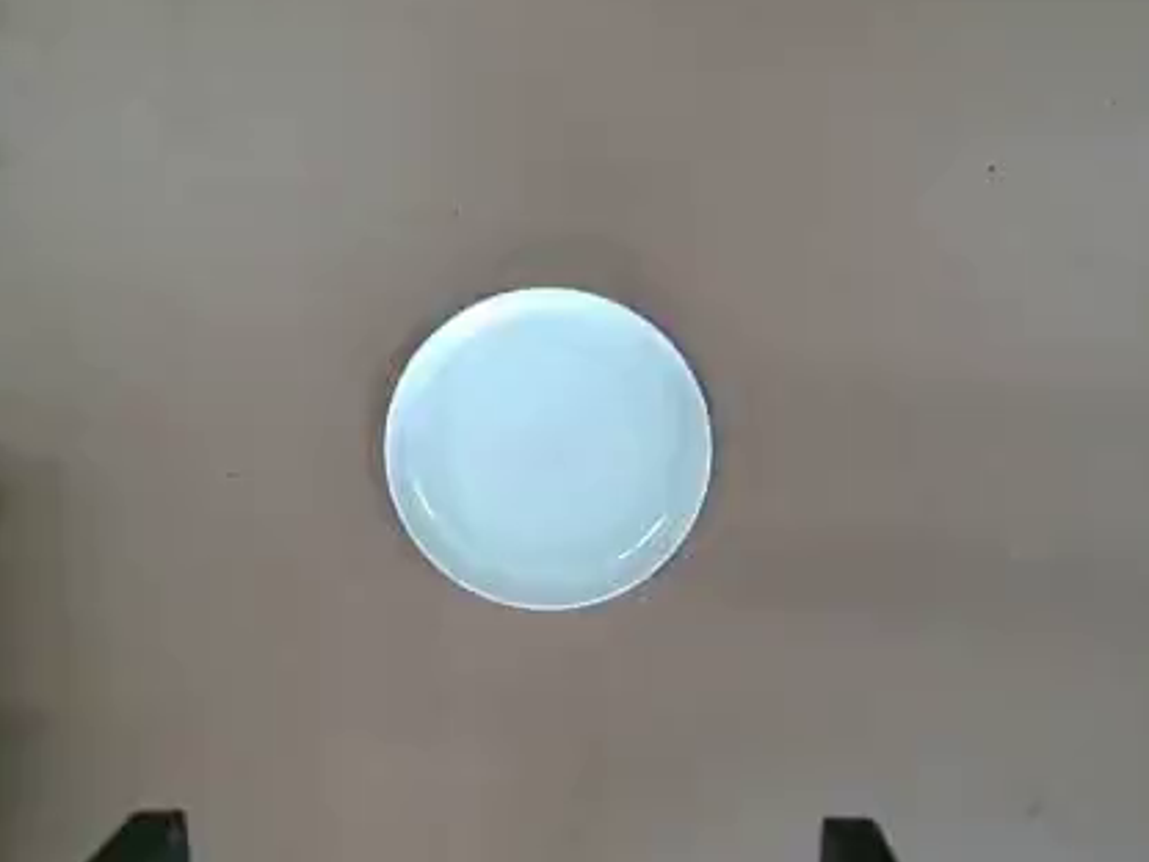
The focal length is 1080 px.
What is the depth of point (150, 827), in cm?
13.9
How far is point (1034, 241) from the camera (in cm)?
60.7
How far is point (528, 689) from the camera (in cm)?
66.2
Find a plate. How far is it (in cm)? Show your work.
Location: (548, 421)
Endpoints: (385, 448), (711, 448)
Size in the image = 711 - 385 = 326 px
Real size: about 18.6 cm
Distance = focal length * real size / size in the image = 1080 * 18.6 / 326 = 61.6 cm
